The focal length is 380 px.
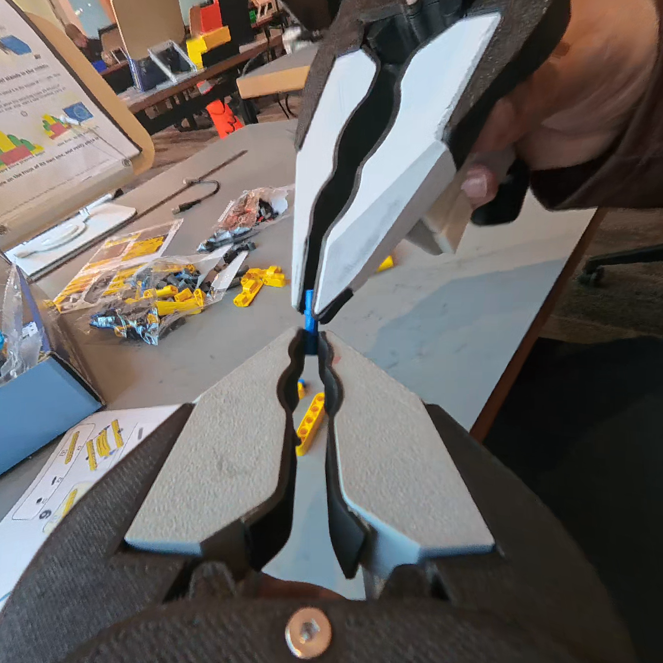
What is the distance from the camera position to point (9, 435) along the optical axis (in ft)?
0.769

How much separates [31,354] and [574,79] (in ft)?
1.068

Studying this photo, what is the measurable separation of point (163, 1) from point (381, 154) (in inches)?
89.57

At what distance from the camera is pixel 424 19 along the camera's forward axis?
0.145 metres

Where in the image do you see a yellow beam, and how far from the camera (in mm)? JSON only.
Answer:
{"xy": [311, 425], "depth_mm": 208}

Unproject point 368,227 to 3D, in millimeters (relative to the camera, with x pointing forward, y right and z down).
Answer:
(126, 11, -32)

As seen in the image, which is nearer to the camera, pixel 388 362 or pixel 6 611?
pixel 6 611

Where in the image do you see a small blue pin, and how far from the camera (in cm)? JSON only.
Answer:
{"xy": [309, 314], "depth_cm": 13.7}

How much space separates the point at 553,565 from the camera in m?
0.059

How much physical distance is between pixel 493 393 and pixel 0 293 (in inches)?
15.40

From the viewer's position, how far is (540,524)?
66 millimetres

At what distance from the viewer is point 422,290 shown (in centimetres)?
29.1

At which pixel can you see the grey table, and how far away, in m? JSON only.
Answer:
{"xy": [438, 318], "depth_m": 0.264}

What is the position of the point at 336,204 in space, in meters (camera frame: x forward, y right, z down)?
(0.147, 0.001, -0.045)

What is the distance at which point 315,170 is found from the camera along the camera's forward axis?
0.146 metres

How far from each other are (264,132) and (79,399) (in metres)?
0.716

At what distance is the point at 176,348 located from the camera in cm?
31.0

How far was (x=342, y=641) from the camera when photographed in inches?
1.78
